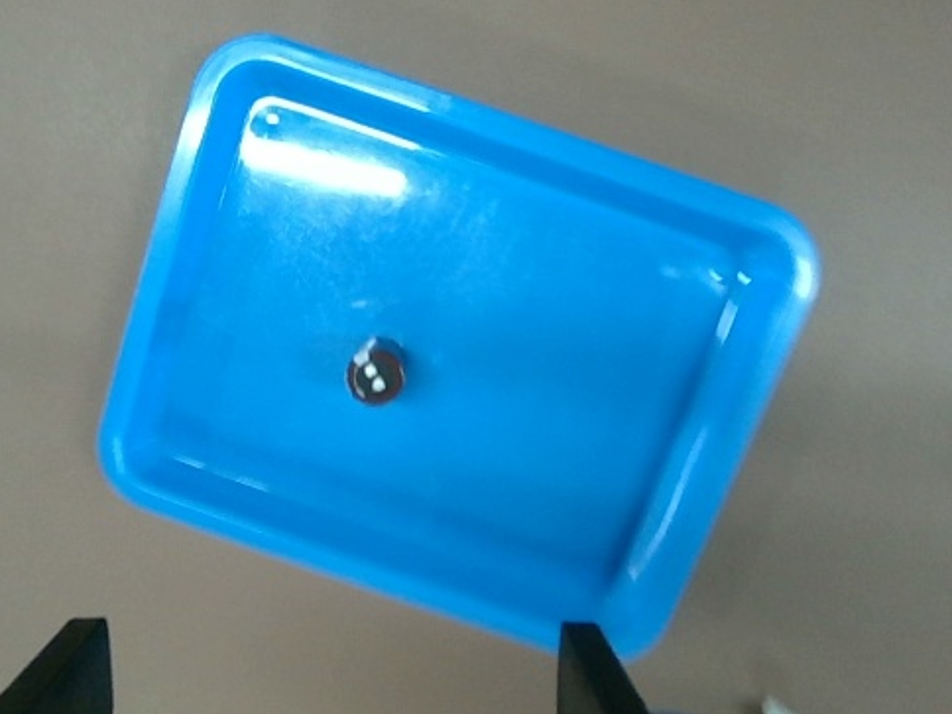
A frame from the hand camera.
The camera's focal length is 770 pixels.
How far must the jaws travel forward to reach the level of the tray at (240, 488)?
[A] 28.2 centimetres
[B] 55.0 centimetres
[A] 28.2 centimetres
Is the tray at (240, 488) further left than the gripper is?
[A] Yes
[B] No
[A] Yes
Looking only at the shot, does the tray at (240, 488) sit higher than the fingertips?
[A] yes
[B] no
[A] yes
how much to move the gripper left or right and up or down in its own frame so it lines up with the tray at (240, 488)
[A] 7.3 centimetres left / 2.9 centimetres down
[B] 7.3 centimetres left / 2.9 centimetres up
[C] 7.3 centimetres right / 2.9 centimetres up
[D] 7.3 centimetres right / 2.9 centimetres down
[A] 7.3 centimetres left / 2.9 centimetres down
